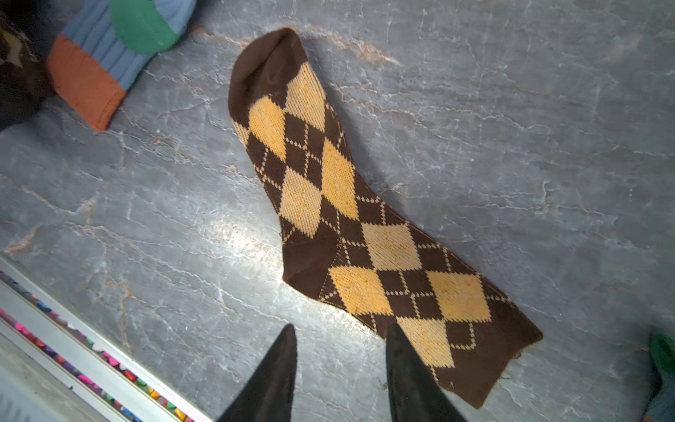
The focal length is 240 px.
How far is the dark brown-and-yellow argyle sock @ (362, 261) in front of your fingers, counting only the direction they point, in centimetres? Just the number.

7.3

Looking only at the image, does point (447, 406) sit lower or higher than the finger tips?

lower

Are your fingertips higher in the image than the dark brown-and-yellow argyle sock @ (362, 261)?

no

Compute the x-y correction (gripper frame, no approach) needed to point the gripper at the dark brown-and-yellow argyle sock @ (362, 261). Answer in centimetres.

right 1.6, then down 2.2

